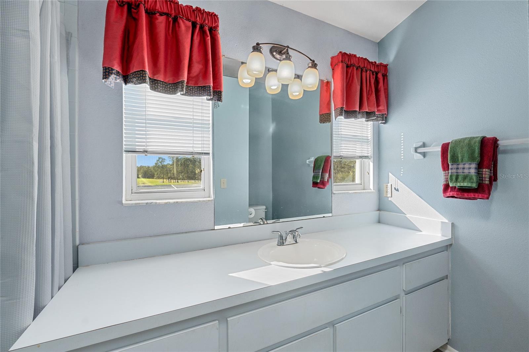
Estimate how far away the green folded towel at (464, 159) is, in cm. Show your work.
Edges: (468, 136), (460, 188)
Physical size ≈ 31.7 cm
Apparent size = √((468 − 460)² + (188 − 136)²) = 53 px
Focal length ≈ 250 px
Depth = focal length × physical size ÷ apparent size = 250 × 31.7 ÷ 53 = 149.5 cm
